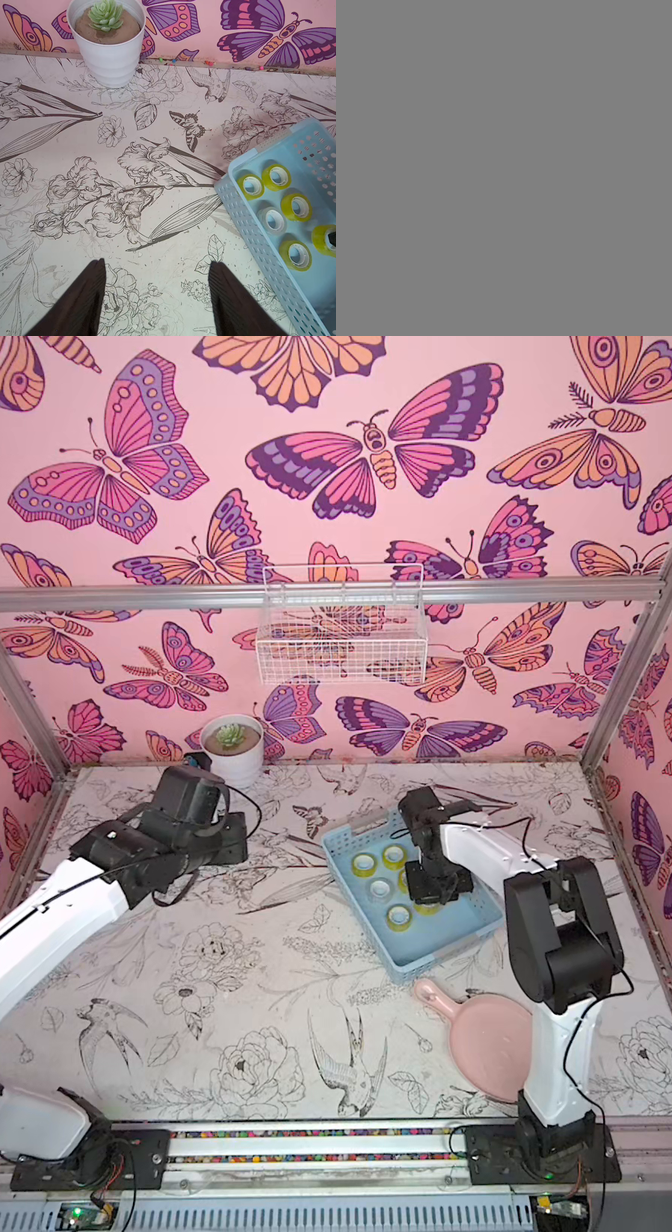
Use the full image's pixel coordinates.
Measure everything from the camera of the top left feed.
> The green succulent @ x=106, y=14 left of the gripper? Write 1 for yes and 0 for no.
1
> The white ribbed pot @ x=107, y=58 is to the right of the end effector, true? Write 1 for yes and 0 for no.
0
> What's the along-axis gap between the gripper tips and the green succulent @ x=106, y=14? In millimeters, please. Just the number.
311
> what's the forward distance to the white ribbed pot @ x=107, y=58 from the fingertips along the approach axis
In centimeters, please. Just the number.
29
